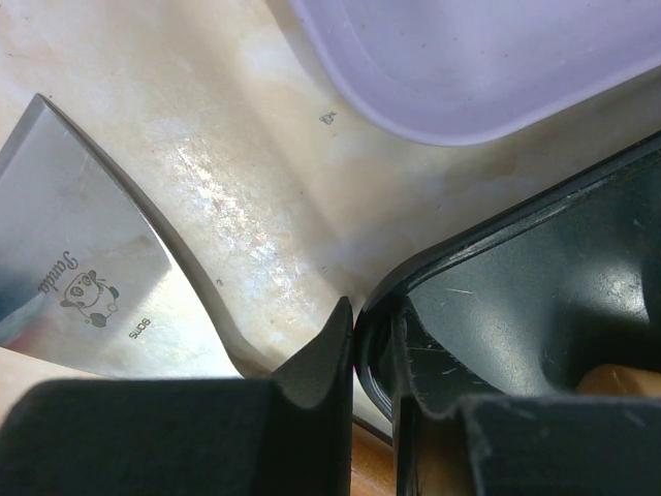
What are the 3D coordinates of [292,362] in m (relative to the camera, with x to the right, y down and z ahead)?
(-0.008, 0.024, 0.095)

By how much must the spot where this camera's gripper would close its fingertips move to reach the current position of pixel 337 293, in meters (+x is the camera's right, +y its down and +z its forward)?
(-0.013, -0.004, 0.003)

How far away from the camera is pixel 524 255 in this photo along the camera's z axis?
14.1cm

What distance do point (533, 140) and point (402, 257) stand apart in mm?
53

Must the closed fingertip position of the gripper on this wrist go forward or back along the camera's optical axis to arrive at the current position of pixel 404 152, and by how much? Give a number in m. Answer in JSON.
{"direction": "back", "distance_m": 0.023}

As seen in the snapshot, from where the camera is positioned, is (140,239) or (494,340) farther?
(494,340)

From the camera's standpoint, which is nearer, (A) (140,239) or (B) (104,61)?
(B) (104,61)

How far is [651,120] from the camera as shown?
118mm

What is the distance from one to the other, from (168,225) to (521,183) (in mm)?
107

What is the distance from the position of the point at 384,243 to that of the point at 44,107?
9.8cm

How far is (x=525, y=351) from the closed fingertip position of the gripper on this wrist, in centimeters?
6.3

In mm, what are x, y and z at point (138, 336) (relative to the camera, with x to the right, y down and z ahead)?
(-64, 30, 157)

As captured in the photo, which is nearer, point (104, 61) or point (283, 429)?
point (283, 429)

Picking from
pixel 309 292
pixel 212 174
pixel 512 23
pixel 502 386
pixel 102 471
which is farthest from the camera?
pixel 502 386

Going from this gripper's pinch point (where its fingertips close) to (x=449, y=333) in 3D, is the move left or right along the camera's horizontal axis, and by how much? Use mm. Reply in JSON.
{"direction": "right", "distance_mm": 28}

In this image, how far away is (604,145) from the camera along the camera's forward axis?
0.402 feet

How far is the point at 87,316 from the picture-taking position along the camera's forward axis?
0.154m

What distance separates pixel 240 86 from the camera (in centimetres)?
11.7

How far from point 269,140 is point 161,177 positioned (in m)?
0.033

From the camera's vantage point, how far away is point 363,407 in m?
0.174

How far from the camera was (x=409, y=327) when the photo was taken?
4.68 inches

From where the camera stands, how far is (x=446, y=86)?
4.49 inches

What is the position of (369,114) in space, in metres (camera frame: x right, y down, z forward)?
(0.009, -0.032, 0.105)

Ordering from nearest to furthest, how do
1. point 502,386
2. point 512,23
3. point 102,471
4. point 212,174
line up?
point 102,471, point 512,23, point 212,174, point 502,386

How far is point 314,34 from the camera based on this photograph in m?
0.101

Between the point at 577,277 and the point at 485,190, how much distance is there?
0.049 metres

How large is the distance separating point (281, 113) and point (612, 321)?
137mm
